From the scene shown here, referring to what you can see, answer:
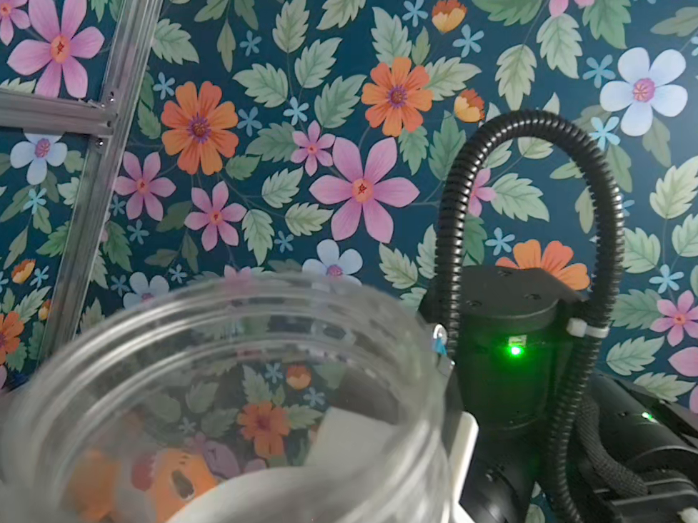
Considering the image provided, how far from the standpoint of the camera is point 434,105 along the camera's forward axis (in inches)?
24.68

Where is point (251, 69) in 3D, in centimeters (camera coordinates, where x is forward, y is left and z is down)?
(65.7, 13.6, -24.4)

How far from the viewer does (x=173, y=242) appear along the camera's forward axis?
0.719m

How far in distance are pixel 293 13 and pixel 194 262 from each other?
0.356 metres

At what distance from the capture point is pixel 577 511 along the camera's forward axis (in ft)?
0.713

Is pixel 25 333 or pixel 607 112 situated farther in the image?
pixel 25 333

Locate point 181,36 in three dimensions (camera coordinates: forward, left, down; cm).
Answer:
(66.5, 23.5, -29.1)

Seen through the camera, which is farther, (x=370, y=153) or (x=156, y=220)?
(x=156, y=220)

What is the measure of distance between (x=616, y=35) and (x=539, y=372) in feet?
1.725

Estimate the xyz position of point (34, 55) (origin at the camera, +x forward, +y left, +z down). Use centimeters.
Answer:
(53.9, 36.0, -22.0)

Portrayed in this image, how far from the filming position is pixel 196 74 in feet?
2.200

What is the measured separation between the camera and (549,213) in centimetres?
63.0

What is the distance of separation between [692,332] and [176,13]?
2.591 ft

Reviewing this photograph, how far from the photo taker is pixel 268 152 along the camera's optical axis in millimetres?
673

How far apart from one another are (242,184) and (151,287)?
0.217m

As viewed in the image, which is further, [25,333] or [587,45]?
[25,333]

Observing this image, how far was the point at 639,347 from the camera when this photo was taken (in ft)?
2.102

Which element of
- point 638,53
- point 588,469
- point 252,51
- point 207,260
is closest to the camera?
point 588,469

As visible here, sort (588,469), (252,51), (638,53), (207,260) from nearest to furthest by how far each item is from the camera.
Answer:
(588,469)
(638,53)
(252,51)
(207,260)

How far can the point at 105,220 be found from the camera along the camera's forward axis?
727 millimetres

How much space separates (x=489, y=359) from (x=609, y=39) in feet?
1.745

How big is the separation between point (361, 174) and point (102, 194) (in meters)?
0.389

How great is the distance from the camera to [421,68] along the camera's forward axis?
0.622m
